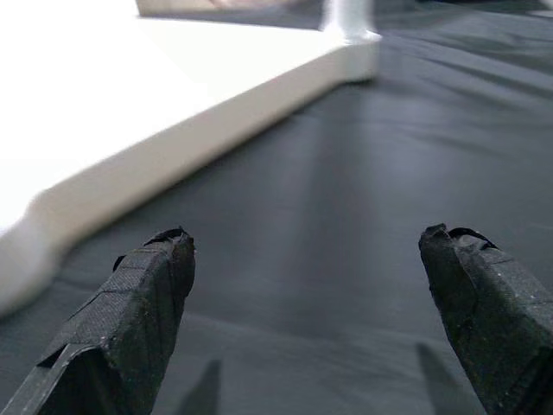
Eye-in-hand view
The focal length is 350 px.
Based on this photo, what's the distance between the spot at pixel (84, 222) and the spot at pixel (249, 331) (centimetres)? Number only.
Answer:
11.0
Let me check the distance from the spot at pixel (122, 204) to the spot at pixel (455, 269). In centimetres, please. Number only.
Answer:
17.3
What's the distance from my viewpoint to the spot at pixel (60, 341) (centimetres)? Number only.
Answer:
6.0
I want to know how far the spot at pixel (34, 318) is from the camera. In centimetres, please. Number only.
Answer:
14.8
